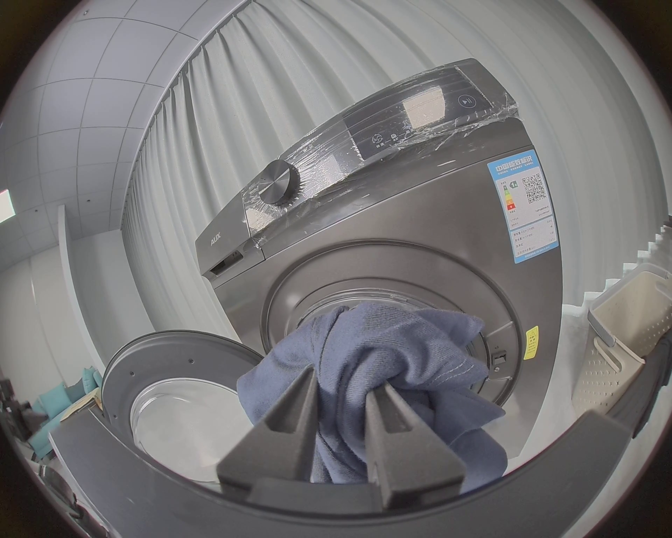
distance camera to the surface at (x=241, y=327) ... 370 millimeters
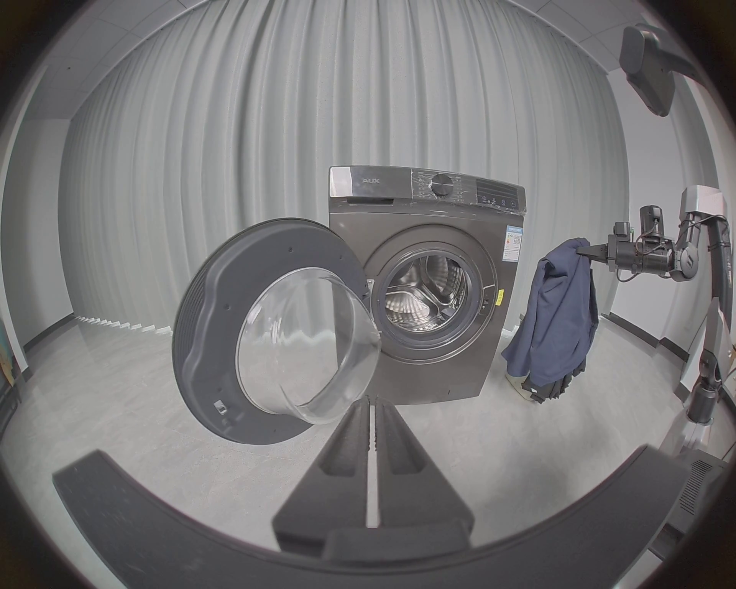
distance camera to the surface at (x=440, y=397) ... 732 millimeters
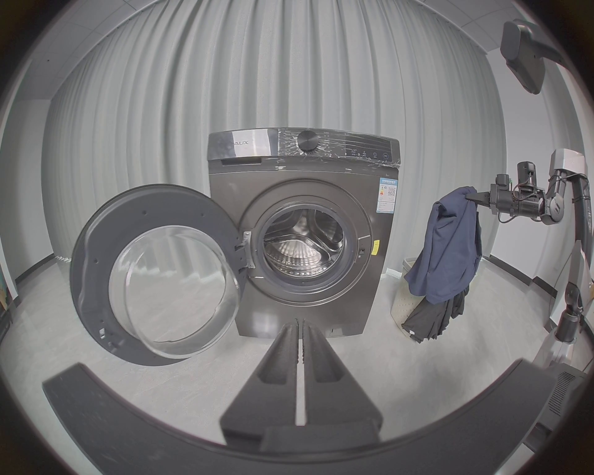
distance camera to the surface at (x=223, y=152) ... 404 millimeters
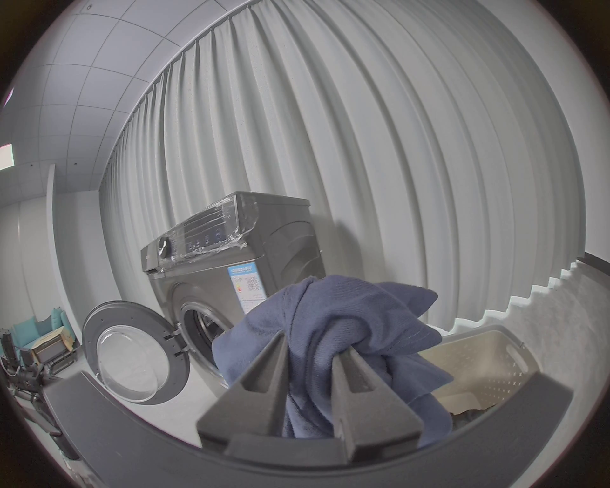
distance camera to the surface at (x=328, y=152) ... 718 millimeters
